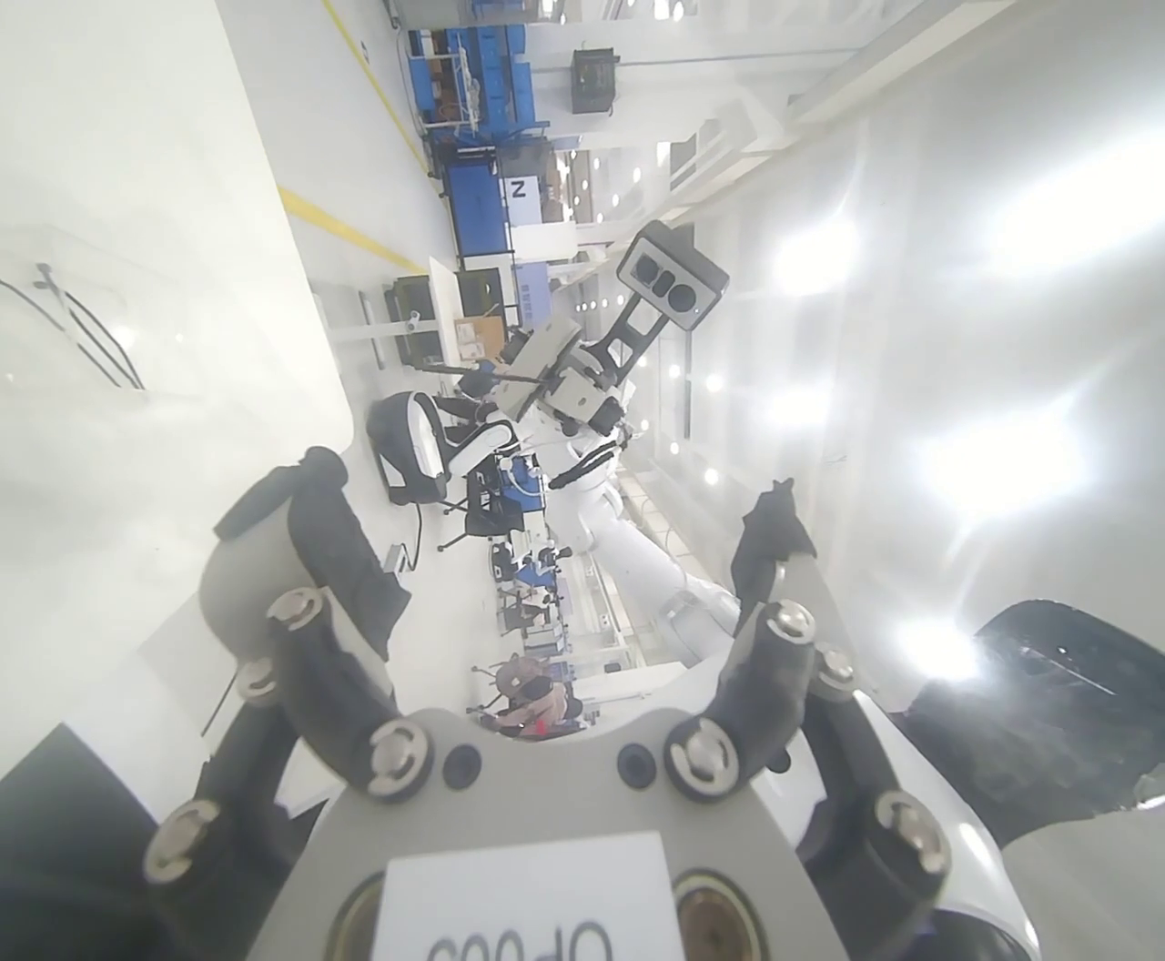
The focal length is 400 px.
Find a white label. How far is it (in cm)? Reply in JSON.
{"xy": [596, 899], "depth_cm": 4.7}
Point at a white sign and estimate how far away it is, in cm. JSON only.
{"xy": [523, 198], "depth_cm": 595.1}
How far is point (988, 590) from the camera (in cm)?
327.6
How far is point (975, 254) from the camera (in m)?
3.191
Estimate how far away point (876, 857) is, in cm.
6.1
